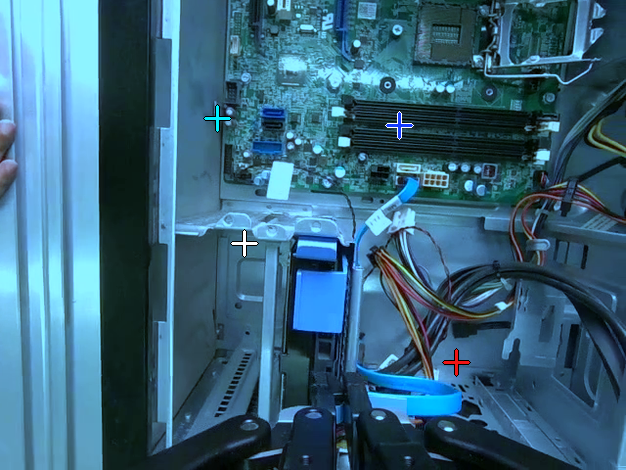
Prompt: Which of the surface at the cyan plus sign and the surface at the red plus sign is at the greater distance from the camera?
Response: the surface at the red plus sign

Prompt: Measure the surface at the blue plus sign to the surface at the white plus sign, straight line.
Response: 0.150 m

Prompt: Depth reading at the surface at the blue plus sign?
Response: 0.281 m

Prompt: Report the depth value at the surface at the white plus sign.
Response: 0.315 m

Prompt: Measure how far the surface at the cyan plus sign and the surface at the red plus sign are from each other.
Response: 0.273 m

